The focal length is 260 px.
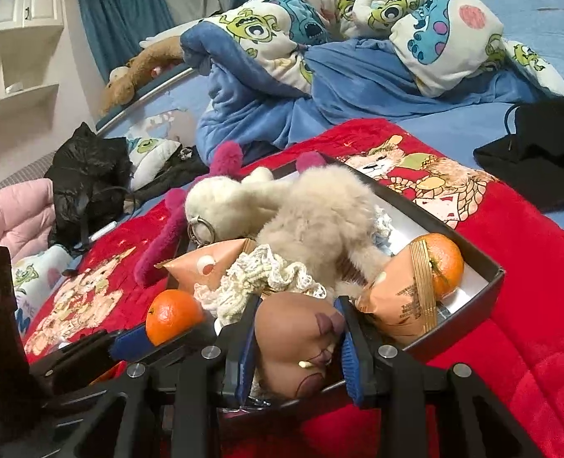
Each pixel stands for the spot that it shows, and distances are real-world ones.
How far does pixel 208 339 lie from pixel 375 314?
8.4cm

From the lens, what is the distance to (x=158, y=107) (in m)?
1.108

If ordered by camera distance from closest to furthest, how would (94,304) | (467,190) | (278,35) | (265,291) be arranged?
1. (265,291)
2. (467,190)
3. (94,304)
4. (278,35)

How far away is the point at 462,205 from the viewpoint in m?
0.183

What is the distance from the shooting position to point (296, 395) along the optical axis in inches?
3.16

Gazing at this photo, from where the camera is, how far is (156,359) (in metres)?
0.100

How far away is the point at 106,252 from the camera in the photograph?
1.768ft

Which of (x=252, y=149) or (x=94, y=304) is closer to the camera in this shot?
(x=94, y=304)

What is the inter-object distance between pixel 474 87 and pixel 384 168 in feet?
1.687

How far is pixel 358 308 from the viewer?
101mm

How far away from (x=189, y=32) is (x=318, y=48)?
0.416m

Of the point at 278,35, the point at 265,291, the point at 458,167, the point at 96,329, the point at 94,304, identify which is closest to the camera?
the point at 265,291

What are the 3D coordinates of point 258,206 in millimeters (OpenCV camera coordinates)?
(-16, -16, 181)

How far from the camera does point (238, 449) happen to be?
0.327 ft

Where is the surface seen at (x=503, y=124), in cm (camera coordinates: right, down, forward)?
(41.6, -20.7, 31.8)

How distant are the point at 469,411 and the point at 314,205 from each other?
113mm

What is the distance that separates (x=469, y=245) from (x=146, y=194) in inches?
41.87

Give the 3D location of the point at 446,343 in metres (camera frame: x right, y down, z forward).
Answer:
(0.082, 0.057, 0.099)

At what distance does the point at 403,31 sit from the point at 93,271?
3.323 feet

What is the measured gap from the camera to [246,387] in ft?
0.227

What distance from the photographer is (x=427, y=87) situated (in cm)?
53.3

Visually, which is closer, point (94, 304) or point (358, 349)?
point (358, 349)
